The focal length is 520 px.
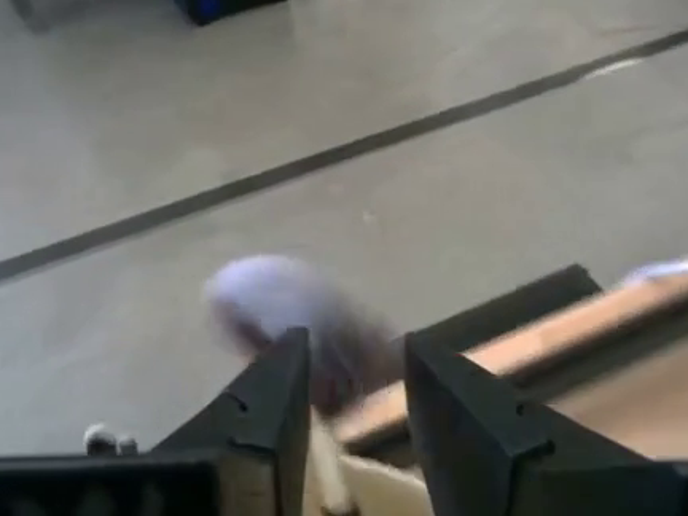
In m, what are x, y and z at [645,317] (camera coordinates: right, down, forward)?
(0.157, 0.031, 0.276)

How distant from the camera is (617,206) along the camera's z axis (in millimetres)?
1446

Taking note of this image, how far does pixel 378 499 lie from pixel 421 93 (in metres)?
1.755

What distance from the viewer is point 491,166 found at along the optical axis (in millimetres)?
1561

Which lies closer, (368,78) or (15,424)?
(15,424)

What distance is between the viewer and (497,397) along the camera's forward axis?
0.076 m

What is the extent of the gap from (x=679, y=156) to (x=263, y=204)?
48.11 inches

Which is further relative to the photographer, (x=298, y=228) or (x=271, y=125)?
(x=271, y=125)

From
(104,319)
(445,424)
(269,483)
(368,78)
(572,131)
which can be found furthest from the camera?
(368,78)

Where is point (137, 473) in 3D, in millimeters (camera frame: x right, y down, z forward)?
(-14, 15, 35)

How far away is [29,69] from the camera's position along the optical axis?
200.1cm

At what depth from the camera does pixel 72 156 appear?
167.1 centimetres

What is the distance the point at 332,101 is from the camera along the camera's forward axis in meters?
1.779

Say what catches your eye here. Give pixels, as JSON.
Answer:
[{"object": "brush", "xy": [320, 309]}]

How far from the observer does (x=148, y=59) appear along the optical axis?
1.992 m

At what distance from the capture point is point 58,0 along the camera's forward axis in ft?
7.618

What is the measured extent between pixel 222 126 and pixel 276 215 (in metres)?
0.459

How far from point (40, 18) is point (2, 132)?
80.4cm
